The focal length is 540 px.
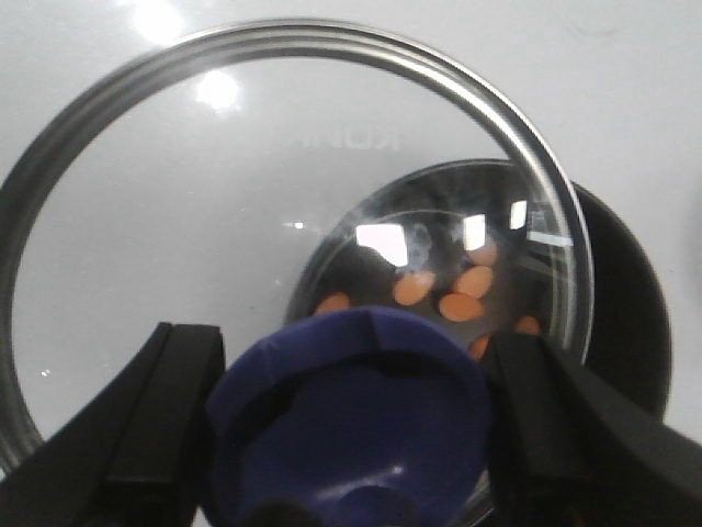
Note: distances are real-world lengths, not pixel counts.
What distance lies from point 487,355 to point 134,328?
0.225 metres

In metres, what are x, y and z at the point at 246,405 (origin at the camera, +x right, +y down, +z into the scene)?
(-0.019, 0.030, 0.098)

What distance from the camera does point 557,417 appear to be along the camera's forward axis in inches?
3.63

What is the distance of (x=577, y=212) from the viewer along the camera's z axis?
172 millimetres

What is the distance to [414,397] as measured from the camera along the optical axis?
103 millimetres

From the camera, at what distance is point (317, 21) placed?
0.167m

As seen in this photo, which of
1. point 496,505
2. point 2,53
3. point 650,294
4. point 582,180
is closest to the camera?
point 496,505

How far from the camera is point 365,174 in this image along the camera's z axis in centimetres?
31.5

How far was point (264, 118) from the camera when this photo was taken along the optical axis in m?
0.304

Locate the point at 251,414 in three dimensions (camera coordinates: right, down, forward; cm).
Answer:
(-1.8, 3.2, 9.9)

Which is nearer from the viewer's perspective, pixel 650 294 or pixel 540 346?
pixel 540 346

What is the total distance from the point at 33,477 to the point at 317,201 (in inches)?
9.55

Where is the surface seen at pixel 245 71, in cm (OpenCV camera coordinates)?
(-5.9, -9.4, 30.2)

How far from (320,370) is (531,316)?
0.228 meters

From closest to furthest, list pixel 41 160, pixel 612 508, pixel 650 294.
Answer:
pixel 612 508
pixel 41 160
pixel 650 294

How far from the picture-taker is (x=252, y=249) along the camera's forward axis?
29.8 cm

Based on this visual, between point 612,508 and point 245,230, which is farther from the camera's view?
point 245,230

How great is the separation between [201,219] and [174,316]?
0.054 m

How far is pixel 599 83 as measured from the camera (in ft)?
1.079

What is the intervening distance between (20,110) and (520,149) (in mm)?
252

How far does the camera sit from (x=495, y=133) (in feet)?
0.564

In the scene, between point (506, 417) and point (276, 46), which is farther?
point (276, 46)

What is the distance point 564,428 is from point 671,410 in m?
0.292
